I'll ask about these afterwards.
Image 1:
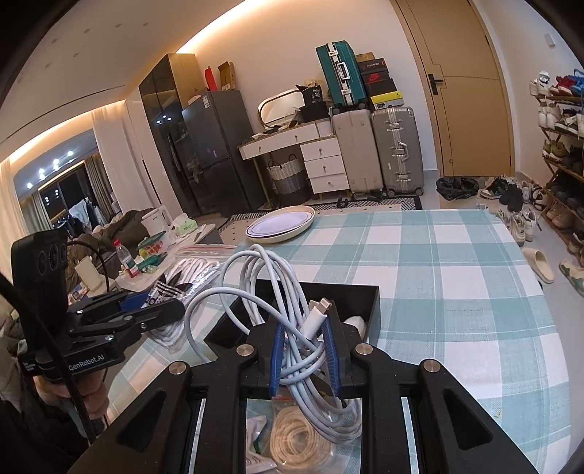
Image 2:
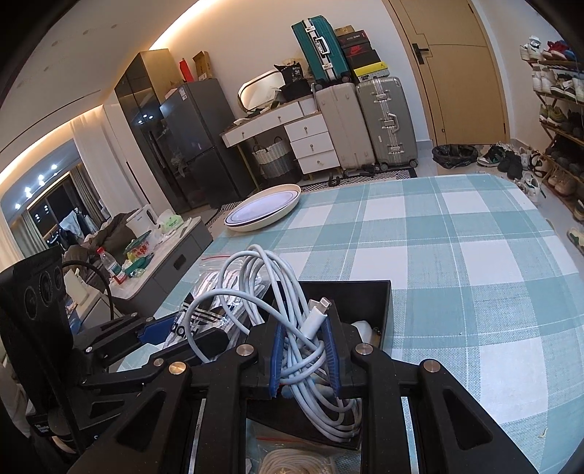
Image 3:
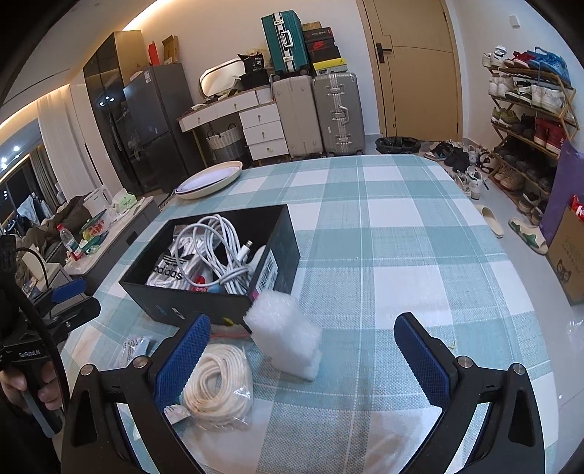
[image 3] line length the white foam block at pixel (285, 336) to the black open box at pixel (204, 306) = 0.088 m.
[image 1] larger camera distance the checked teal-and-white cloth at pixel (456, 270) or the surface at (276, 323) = The checked teal-and-white cloth at pixel (456, 270).
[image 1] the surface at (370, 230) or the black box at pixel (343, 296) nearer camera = The black box at pixel (343, 296).
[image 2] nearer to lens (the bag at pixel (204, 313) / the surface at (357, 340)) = The surface at (357, 340).
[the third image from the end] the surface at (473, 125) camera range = 1.404 m.
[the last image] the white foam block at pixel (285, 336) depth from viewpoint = 0.112 m.
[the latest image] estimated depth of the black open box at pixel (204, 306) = 0.165 m.
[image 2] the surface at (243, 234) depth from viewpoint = 0.487 m.
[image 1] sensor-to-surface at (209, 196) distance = 2.601 m.
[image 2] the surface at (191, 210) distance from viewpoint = 2.813 m.
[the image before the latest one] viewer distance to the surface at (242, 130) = 1.750 m.
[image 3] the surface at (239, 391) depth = 0.144 m.
